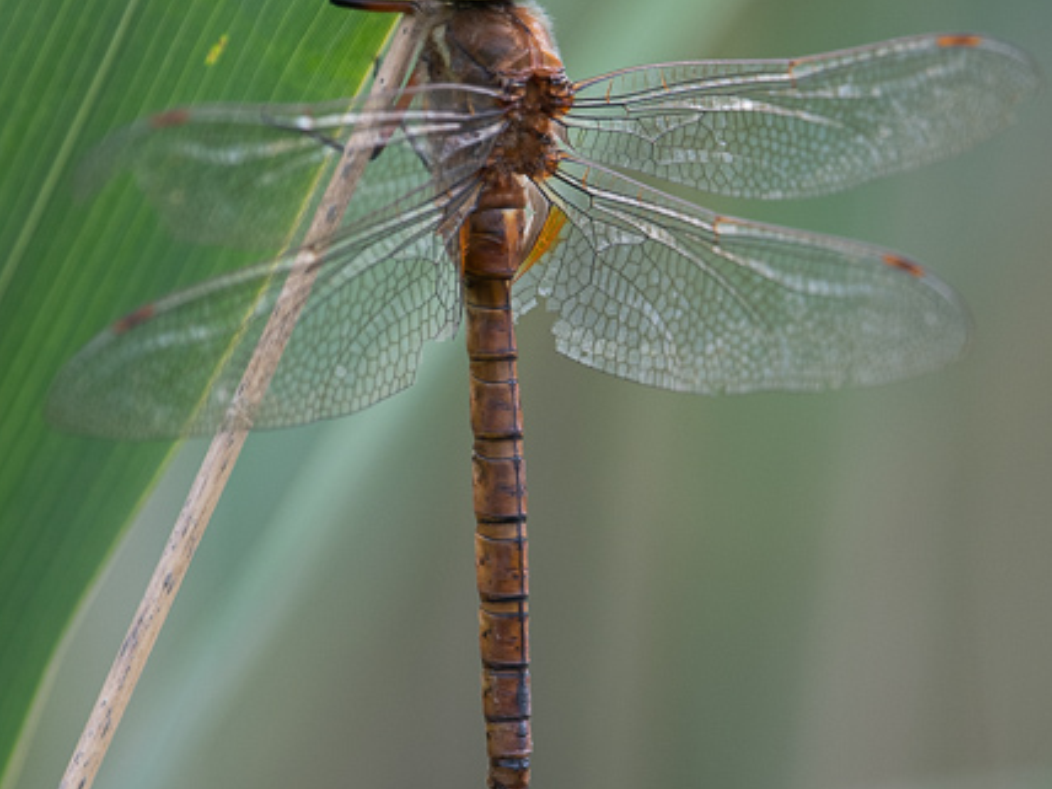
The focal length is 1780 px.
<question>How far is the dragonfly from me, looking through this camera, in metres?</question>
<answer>Around 0.127 m</answer>
